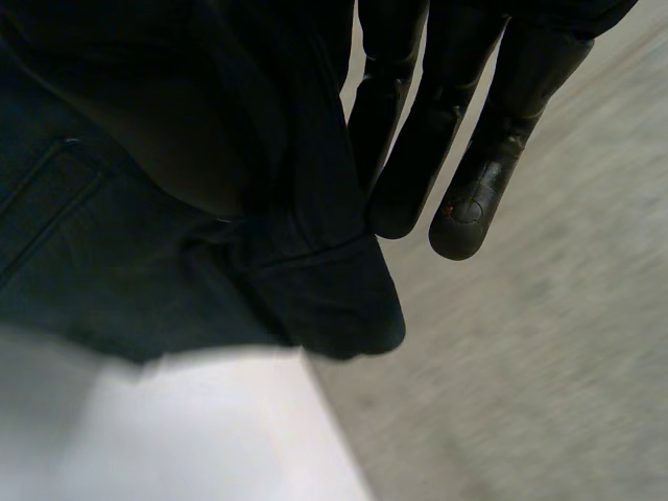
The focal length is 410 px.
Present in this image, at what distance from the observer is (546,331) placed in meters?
0.580

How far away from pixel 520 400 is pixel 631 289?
8.31 inches

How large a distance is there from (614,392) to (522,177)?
322mm

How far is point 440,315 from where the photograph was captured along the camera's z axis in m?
0.653

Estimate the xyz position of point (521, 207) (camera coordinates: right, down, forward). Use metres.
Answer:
(0.291, -0.061, 0.624)

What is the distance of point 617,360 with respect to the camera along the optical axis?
1.756ft

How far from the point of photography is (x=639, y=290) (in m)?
0.537

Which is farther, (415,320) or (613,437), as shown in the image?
(415,320)

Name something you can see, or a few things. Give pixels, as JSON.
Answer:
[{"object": "garment", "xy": [125, 251]}]

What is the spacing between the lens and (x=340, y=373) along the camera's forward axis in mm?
715

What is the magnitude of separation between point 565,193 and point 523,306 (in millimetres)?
176

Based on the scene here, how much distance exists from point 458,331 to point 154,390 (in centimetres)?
43.4

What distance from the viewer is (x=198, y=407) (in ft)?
1.581

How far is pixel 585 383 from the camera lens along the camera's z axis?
1.795 feet

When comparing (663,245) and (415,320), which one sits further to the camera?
(415,320)

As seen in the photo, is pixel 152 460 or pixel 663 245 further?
pixel 663 245

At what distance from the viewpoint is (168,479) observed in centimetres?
39.6

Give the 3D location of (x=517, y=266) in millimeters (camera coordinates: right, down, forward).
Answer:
(279, 29, 612)
